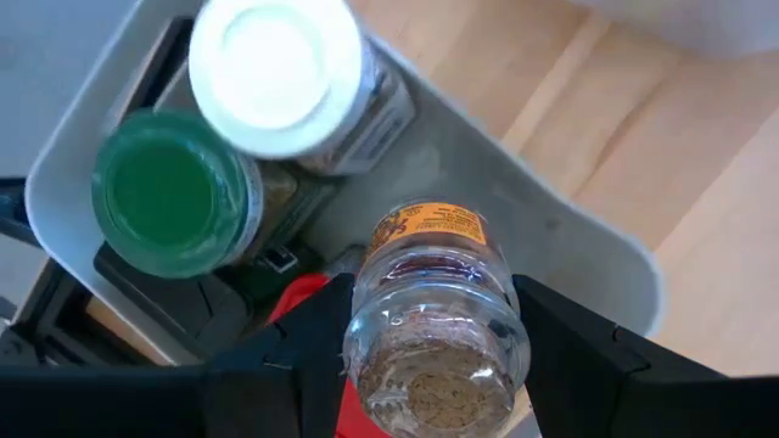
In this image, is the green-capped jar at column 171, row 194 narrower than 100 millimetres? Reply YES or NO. YES
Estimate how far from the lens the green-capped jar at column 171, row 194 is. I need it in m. ~0.104 metres
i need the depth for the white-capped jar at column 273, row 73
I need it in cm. ~9.4 centimetres
